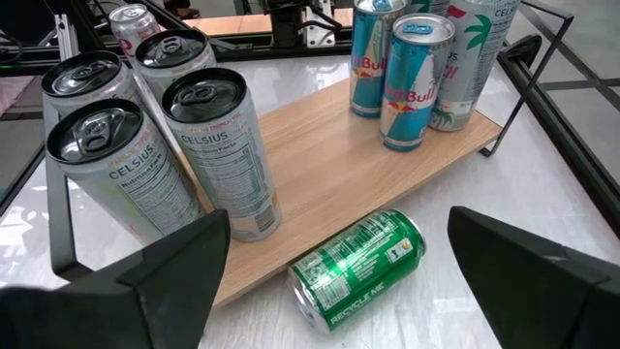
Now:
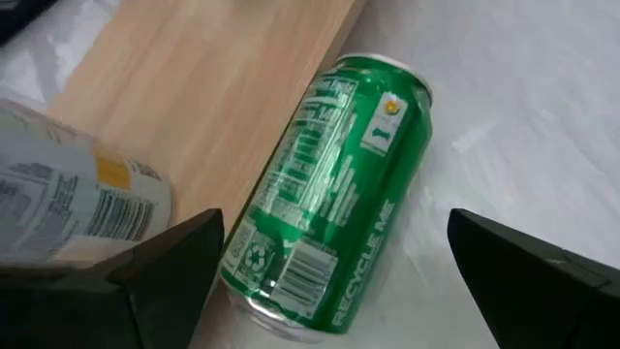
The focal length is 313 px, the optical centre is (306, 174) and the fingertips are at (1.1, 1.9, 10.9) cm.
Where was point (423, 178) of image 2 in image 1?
[401, 287]
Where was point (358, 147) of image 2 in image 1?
[383, 253]
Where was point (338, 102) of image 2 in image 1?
[384, 229]
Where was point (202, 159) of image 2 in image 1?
[302, 212]
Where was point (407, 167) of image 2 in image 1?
[397, 274]
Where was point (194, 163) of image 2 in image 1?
[297, 211]
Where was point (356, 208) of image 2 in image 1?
[368, 277]
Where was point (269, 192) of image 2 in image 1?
[334, 247]
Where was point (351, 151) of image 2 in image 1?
[379, 253]
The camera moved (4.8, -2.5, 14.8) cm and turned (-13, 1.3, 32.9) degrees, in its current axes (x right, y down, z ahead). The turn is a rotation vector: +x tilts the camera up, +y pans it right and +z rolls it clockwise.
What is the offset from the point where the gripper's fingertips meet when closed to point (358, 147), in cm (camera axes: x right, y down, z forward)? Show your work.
Match in image 1: (383, 253)
Lens distortion: small
Corrected for the turn = (383, 253) rotated by (13, -1.3, -32.9) degrees = (385, 133)
Shift in x = 385 - 358 = 27 px
Pixels from centre = 385 - 306 = 79 px
Depth = (focal length * move right - pixels from centre * move ahead) / shift = (313 * 4.8 - 79 * 14.8) / 27 = (1502.4 - 1169.2) / 27 = 333.2 / 27 = 12.3 cm
Right of the camera = (x - centre x) * depth / focal length = (358 - 306) * 12.3 / 313 = 2.0 cm
Down from the camera = (y - centre y) * depth / focal length = (147 - 174) * 12.3 / 313 = -1.1 cm
From the fingertips = (right, down, depth) - fingertips = (2.0, -1.1, 12.3) - (1.1, 1.9, 10.9) = (0.9, -3.0, 1.4) cm
Between the fingers? no
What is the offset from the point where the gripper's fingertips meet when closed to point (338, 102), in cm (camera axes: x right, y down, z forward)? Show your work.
Match in image 1: (384, 229)
Lens distortion: small
Corrected for the turn = (384, 229) rotated by (13, -1.3, -32.9) degrees = (374, 112)
Shift in x = 374 - 338 = 36 px
Pixels from centre = 374 - 306 = 68 px
Depth = (focal length * move right - pixels from centre * move ahead) / shift = (313 * 4.8 - 68 * 14.8) / 36 = (1502.4 - 1006.4) / 36 = 496 / 36 = 13.8 cm
Right of the camera = (x - centre x) * depth / focal length = (338 - 306) * 13.8 / 313 = 1.4 cm
Down from the camera = (y - centre y) * depth / focal length = (102 - 174) * 13.8 / 313 = -3.2 cm
From the fingertips = (right, down, depth) - fingertips = (1.4, -3.2, 13.8) - (1.1, 1.9, 10.9) = (0.3, -5.1, 2.9) cm
Between the fingers? no
